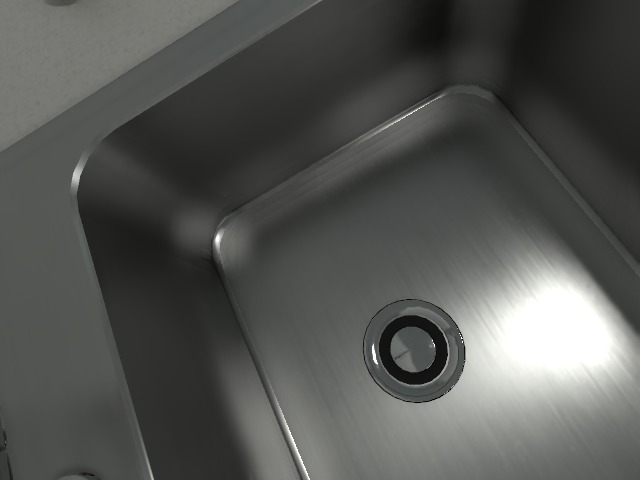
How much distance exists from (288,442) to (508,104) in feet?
1.282

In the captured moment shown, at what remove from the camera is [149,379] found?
247mm

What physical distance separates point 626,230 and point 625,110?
10.9 centimetres

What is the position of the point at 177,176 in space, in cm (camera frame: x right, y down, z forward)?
(-12.9, -5.8, 35.1)

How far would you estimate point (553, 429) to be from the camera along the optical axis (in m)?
0.314

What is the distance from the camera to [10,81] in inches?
12.79

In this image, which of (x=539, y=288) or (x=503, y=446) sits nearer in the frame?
(x=503, y=446)

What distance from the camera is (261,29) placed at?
272 millimetres

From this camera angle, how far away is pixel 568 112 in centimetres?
31.9

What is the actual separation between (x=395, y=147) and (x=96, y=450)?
357mm

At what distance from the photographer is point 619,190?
0.309m

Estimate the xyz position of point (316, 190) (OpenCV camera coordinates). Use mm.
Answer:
(-4, -54, 420)

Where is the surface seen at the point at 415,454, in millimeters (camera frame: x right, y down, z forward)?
(82, 184, 333)

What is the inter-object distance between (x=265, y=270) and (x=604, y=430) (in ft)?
1.062

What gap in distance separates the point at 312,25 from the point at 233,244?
234mm

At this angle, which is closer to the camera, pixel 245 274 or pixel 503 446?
pixel 503 446

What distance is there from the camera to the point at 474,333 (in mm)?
347

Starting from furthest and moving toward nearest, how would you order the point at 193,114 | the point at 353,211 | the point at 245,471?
the point at 353,211 → the point at 193,114 → the point at 245,471

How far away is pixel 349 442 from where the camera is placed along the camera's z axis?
0.347 m

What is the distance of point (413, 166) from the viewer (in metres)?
0.402

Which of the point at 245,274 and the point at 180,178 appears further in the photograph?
the point at 245,274

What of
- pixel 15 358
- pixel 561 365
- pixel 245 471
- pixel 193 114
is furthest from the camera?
pixel 561 365

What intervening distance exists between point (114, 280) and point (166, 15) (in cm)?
20.7
